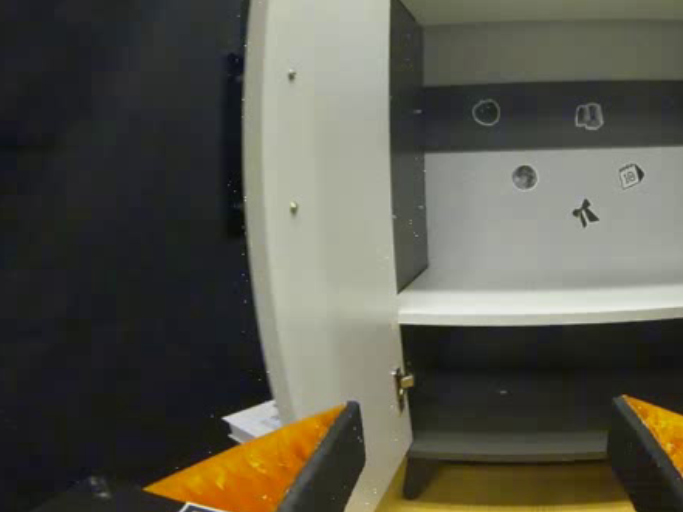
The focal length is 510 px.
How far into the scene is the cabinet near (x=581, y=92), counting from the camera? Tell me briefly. 62.8 centimeters or so.
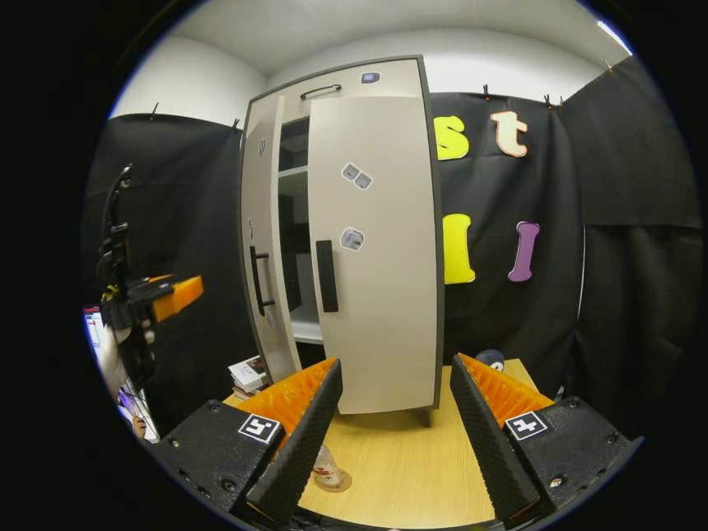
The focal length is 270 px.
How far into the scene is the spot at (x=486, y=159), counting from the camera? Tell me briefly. 92.0 centimeters or so.
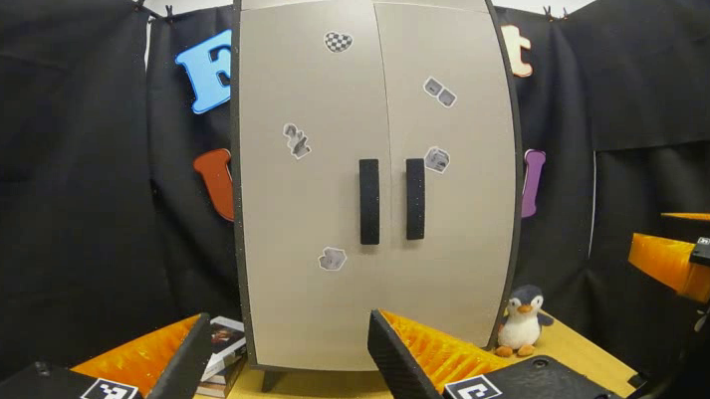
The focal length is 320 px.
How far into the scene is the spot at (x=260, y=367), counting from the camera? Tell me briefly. 53.8 centimeters or so.
